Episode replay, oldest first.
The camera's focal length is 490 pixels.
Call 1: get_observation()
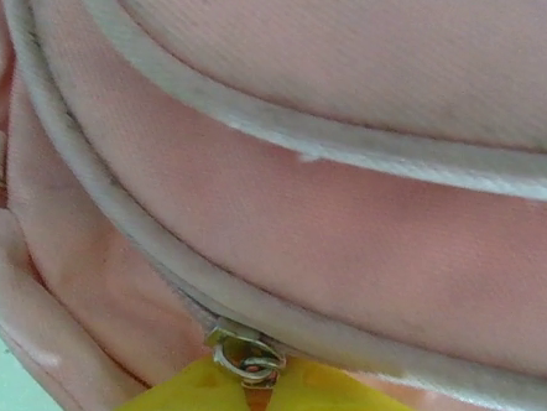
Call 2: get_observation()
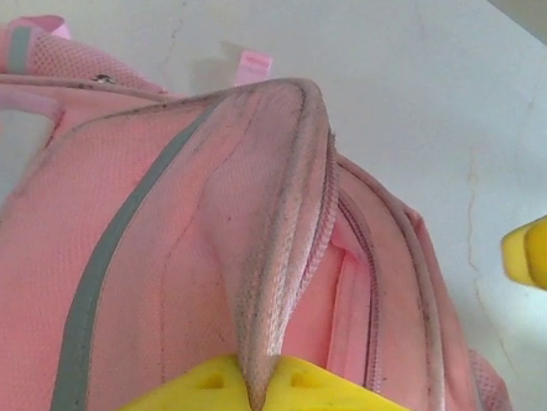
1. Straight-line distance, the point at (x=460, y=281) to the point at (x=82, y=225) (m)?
0.278
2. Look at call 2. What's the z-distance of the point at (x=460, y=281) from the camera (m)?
0.368
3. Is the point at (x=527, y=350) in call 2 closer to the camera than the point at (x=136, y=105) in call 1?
No
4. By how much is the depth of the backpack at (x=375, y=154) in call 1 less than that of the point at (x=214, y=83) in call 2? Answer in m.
0.323
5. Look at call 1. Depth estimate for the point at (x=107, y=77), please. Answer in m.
0.079
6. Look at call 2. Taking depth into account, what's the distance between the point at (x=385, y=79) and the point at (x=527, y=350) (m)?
0.243
